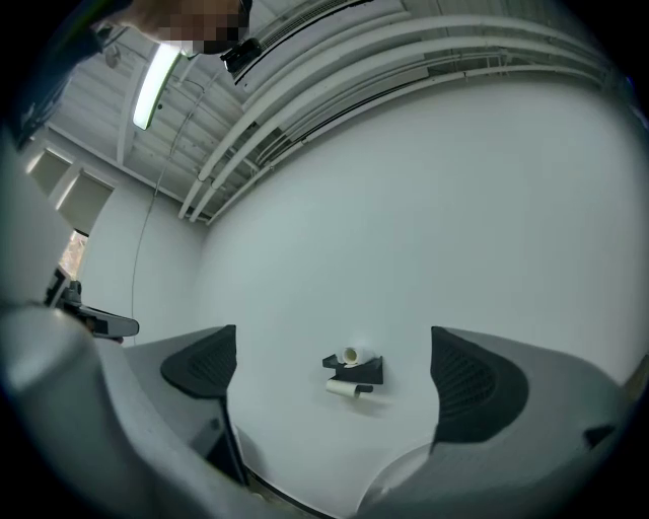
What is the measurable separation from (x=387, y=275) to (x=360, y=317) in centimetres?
17.4

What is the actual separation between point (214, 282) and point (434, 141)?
6.361ft

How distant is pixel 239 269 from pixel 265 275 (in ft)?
1.153

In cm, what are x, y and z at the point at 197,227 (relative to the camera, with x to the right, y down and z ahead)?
(-199.4, -44.3, 196.5)

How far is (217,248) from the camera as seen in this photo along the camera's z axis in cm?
151.2

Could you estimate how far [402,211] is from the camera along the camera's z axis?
53.7 centimetres

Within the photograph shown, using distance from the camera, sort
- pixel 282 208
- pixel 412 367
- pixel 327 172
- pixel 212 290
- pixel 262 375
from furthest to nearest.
pixel 212 290
pixel 282 208
pixel 327 172
pixel 262 375
pixel 412 367

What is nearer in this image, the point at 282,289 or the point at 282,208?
the point at 282,289

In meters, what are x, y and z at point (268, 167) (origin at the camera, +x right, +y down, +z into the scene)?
(-0.517, -0.809, 1.242)

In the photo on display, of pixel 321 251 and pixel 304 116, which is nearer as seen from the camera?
pixel 321 251

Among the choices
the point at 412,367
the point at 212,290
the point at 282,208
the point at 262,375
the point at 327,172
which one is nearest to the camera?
the point at 412,367

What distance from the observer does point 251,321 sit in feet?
2.621

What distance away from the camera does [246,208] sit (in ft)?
4.516

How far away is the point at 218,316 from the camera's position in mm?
1049

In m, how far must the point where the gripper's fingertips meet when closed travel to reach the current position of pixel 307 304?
0.551

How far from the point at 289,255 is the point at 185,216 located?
7.195 ft

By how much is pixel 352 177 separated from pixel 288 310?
735 millimetres

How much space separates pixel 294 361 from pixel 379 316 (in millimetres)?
411

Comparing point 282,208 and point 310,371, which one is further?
point 282,208

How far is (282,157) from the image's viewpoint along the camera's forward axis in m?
1.165

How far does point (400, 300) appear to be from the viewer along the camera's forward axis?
1.472 feet

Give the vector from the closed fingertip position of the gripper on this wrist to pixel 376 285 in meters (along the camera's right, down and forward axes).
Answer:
(0.186, 0.049, 0.399)

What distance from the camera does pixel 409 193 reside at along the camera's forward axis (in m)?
0.542

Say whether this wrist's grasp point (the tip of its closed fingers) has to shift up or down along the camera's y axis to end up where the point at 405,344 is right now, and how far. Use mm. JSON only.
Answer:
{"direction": "down", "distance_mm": 215}

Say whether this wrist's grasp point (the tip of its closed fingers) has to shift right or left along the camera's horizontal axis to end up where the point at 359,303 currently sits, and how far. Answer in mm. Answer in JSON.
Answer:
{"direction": "right", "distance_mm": 129}

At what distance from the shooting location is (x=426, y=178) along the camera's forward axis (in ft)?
1.691

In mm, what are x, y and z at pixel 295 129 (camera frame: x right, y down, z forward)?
(-238, -1041, 1031)
